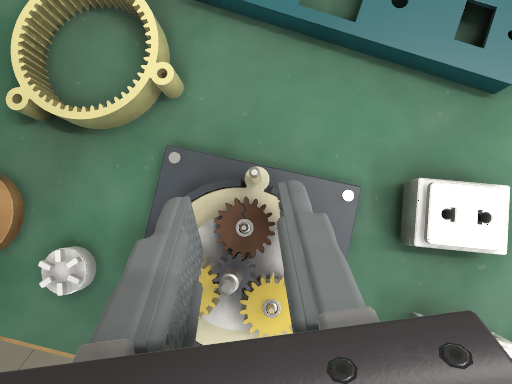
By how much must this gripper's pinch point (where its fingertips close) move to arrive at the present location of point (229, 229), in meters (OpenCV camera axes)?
(-0.005, 0.007, 0.016)

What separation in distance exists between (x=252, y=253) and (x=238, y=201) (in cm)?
2.5

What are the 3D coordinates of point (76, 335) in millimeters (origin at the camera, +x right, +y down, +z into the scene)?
(-105, 84, 211)

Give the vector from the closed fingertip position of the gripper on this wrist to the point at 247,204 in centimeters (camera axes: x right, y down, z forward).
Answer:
(0.3, -0.5, 1.7)

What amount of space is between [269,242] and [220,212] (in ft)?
0.089

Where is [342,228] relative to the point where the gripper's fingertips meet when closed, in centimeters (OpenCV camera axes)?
(5.6, 1.0, 5.0)

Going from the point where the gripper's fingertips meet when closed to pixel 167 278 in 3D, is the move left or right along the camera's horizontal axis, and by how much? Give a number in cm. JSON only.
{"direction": "left", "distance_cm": 1.8}

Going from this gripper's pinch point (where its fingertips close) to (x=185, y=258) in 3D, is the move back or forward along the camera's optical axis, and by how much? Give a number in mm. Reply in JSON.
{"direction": "back", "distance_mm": 28}

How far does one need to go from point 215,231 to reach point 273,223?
0.028 meters

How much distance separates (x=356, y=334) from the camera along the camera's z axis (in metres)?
0.062

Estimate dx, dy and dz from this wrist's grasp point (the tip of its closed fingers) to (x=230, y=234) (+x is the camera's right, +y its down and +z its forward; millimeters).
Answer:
(-5, 9, 16)

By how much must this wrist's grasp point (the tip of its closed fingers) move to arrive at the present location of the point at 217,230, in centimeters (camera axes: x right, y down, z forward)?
(-1.1, 0.7, 1.6)

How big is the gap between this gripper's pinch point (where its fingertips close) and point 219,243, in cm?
3.4

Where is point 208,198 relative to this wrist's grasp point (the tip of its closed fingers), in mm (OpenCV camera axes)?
(-17, -8, 34)

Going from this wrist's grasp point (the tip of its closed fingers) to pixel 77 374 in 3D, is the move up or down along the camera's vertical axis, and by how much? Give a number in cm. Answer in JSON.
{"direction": "down", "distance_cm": 2.1}

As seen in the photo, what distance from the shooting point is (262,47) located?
0.218m

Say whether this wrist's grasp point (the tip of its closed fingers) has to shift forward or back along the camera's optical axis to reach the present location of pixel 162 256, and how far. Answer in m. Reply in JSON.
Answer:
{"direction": "back", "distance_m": 0.042}

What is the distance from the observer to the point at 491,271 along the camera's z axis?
203 mm

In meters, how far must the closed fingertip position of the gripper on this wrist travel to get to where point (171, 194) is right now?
0.070

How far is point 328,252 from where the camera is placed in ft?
0.326
